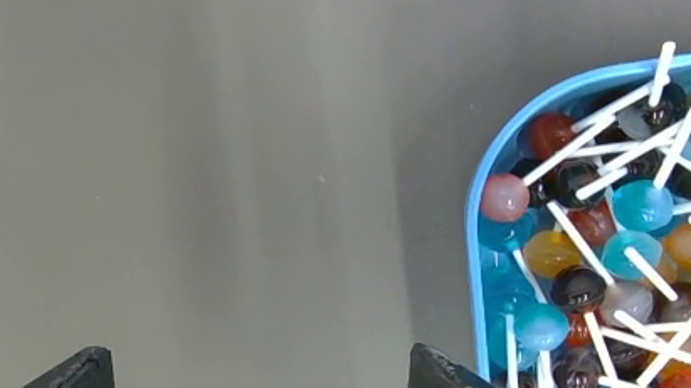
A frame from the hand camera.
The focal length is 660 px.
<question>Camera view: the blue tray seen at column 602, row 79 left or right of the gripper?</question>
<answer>right</answer>
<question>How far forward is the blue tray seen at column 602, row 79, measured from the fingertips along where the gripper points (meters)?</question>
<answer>0.059 m</answer>
